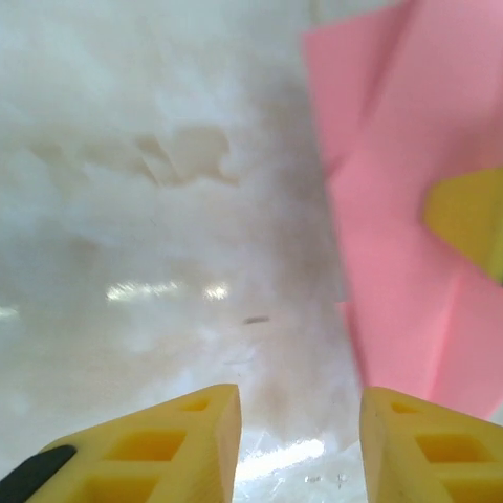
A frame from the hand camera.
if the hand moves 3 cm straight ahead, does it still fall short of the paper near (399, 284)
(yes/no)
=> yes
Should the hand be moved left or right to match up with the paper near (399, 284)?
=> right
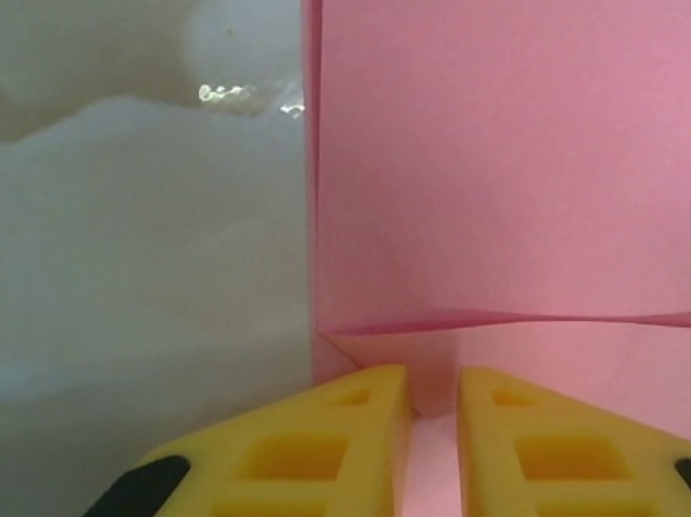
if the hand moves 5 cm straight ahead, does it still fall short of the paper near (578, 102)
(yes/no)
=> no
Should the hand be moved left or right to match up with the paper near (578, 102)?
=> right
